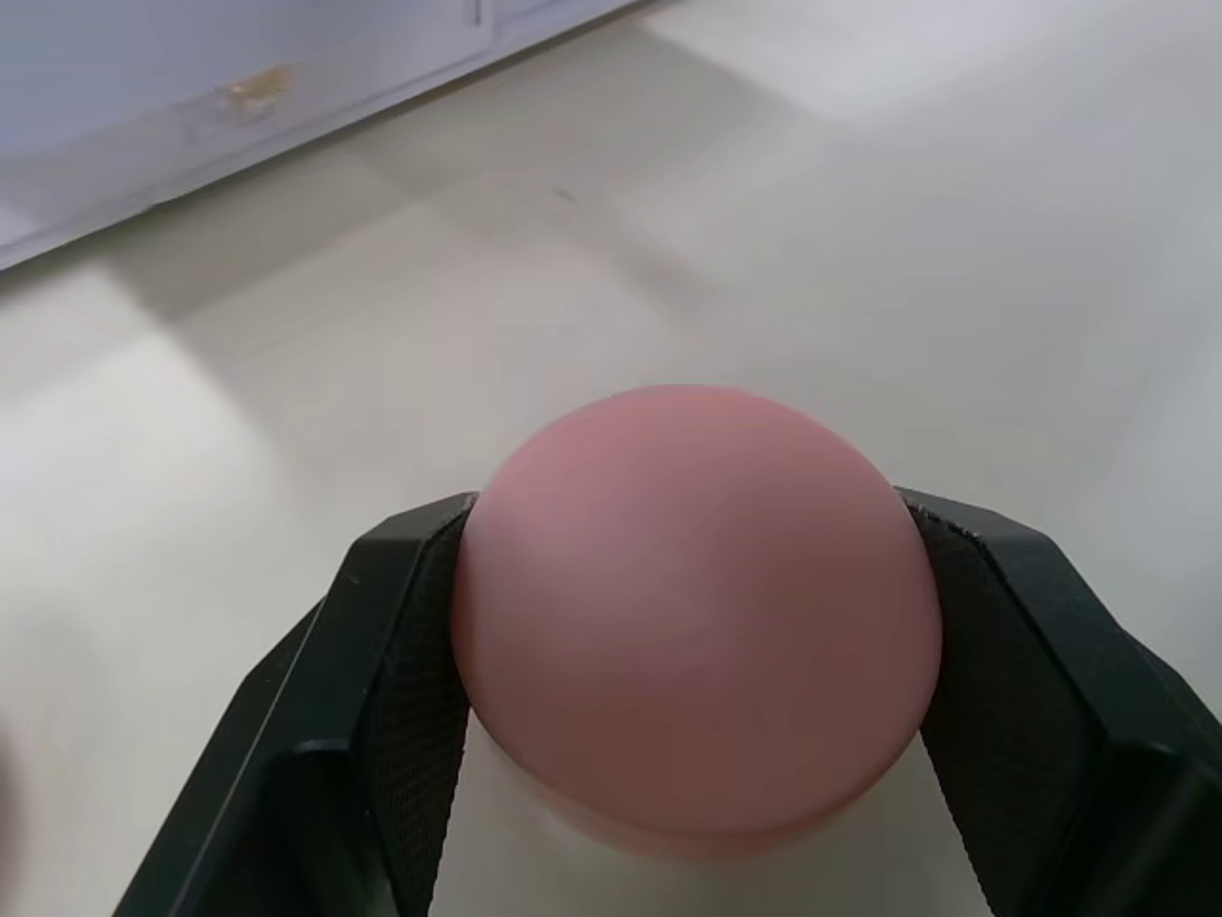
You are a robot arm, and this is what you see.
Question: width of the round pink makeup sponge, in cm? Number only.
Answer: 4.9

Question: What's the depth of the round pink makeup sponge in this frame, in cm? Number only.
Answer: 7.1

